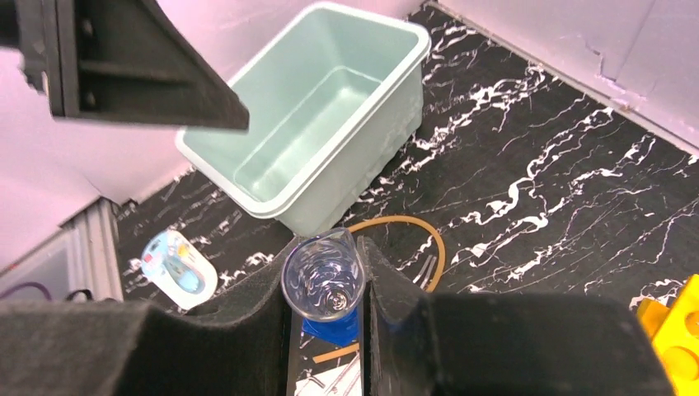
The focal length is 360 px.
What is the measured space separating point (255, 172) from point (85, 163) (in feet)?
1.011

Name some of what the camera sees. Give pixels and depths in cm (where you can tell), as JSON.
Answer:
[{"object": "teal bin", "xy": [330, 108], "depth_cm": 59.5}, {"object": "amber rubber tube", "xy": [441, 251], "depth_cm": 42.4}, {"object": "clear glass beaker", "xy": [322, 281]}, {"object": "black marbled table", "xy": [536, 190], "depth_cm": 43.1}]

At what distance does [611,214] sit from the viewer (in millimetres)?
392

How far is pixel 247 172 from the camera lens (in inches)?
21.61

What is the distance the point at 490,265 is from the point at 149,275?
49.0cm

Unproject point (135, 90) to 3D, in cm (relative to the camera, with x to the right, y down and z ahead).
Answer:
(-10.2, -5.3, 16.9)

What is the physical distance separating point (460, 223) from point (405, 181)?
0.097 meters

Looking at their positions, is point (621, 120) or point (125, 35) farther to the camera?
point (621, 120)

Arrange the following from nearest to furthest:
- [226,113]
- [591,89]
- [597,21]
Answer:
[226,113], [597,21], [591,89]

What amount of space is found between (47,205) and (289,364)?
73.4 centimetres

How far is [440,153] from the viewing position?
49.7 centimetres

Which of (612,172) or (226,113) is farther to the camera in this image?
(612,172)

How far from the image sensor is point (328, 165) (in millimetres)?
379

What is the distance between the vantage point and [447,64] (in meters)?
0.573

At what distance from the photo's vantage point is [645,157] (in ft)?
1.345

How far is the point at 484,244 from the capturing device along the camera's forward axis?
417 millimetres

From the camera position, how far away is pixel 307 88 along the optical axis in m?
0.562

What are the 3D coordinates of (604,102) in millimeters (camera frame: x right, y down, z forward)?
(330, -128, 459)
